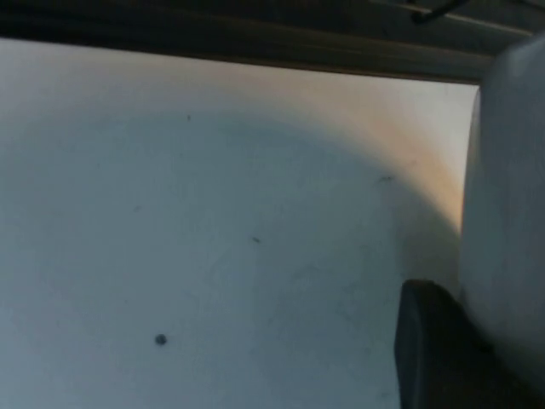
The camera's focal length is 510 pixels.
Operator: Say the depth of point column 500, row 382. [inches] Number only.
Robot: 2.8
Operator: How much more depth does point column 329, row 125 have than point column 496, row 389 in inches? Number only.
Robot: 4.4
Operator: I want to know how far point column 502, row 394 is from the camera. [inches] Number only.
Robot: 2.6
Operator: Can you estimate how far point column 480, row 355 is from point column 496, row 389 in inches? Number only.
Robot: 0.5
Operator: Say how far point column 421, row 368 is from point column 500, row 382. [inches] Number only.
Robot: 0.4
